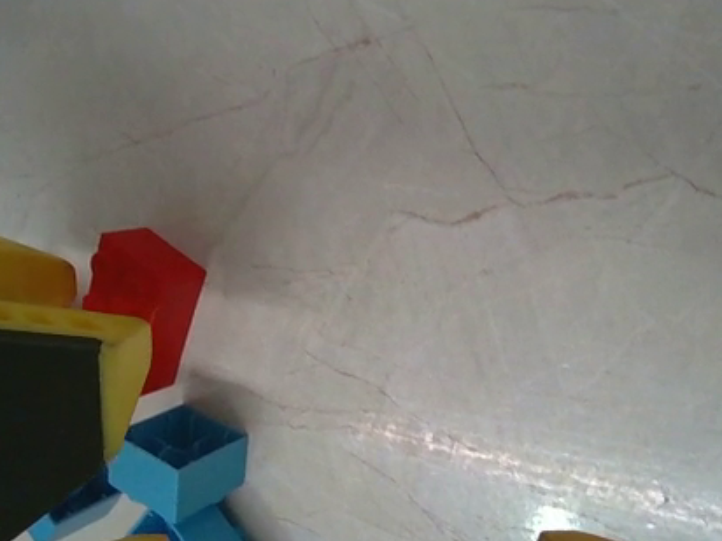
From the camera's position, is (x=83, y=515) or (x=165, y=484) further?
(x=83, y=515)

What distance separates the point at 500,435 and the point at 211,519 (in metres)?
0.108

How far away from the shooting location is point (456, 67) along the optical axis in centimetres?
17.0

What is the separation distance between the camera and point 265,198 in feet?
0.683

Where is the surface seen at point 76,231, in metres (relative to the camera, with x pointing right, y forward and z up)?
(-0.109, 0.261, 0.015)

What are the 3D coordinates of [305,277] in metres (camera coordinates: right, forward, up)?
(-0.016, 0.204, -0.002)

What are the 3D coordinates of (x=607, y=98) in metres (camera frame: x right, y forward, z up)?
(0.053, 0.153, 0.037)

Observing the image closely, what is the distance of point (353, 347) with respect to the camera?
19.8 cm

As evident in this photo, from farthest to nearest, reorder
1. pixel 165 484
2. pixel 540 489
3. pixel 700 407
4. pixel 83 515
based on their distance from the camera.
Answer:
1. pixel 83 515
2. pixel 165 484
3. pixel 540 489
4. pixel 700 407

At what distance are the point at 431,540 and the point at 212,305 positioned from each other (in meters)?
0.101

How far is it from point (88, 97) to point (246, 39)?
0.076 m

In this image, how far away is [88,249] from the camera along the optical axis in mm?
258

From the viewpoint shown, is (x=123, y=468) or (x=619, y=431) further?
(x=123, y=468)

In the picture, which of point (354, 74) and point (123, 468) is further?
point (123, 468)

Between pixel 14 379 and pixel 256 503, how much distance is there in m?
0.107

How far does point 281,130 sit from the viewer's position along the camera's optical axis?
0.660 ft

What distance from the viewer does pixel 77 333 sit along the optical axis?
16.2 centimetres

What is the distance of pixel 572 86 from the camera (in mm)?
156

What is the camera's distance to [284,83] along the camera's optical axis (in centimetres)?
19.9

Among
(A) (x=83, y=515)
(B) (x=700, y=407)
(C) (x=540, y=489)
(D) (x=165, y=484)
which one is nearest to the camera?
(B) (x=700, y=407)

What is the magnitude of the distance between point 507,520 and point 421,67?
0.391 feet

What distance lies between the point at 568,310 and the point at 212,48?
0.130 m

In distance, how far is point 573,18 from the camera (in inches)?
6.08
